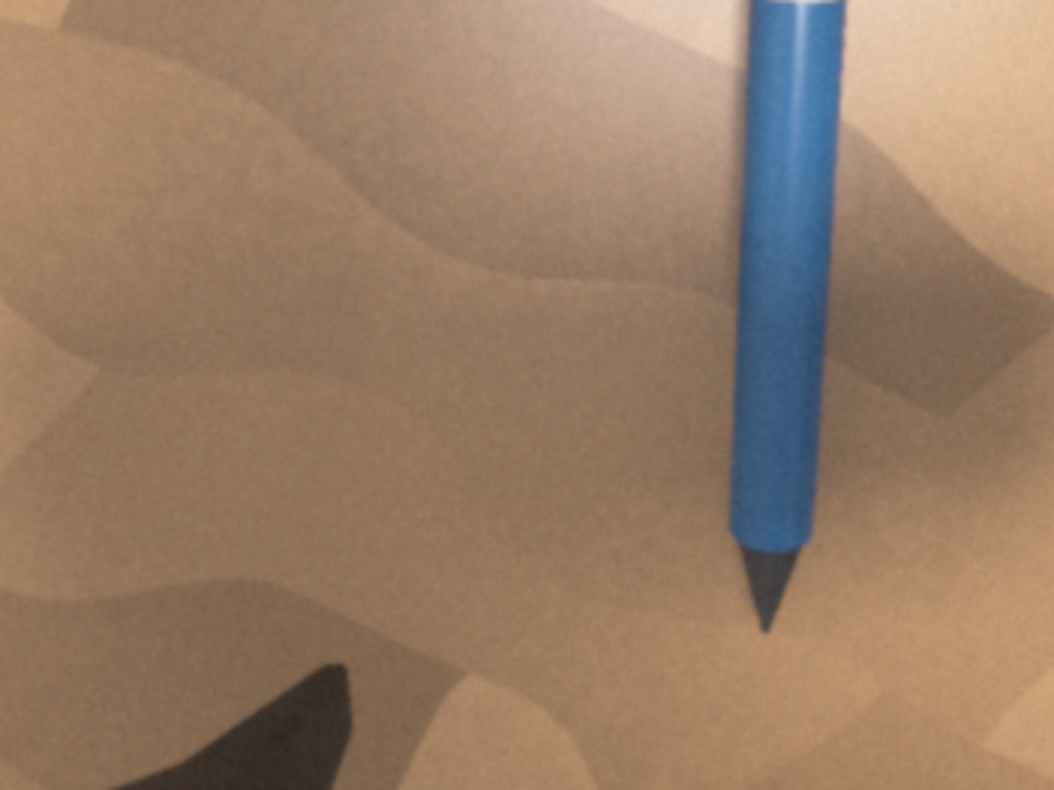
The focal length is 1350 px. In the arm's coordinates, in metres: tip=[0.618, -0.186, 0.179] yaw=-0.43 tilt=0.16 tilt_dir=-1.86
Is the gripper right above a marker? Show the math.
Marker: pixel (785, 235)
Where the gripper would land: (764, 345)
Error right in the image ≈ 0.003 m
Error up in the image ≈ 0.020 m
Image right, in the arm's axes = (cos(yaw), sin(yaw)) = (cos(-0.43), sin(-0.43)) = (0.909, -0.417)
Image up, in the arm's axes = (-sin(yaw), cos(yaw)) = (0.417, 0.909)
Move = error right * image right + error up * image up = 0.003 * (0.909, -0.417) + 0.020 * (0.417, 0.909) = (0.011, 0.017) m
Goal = tip + move = (0.618, -0.186) + (0.011, 0.017) = (0.629, -0.169) m
Distance to move = sqrt(0.011^2 + 0.017^2) = 0.02025 m
Lined up (within 0.02 m)? 0.02025 >= 0.02, so no
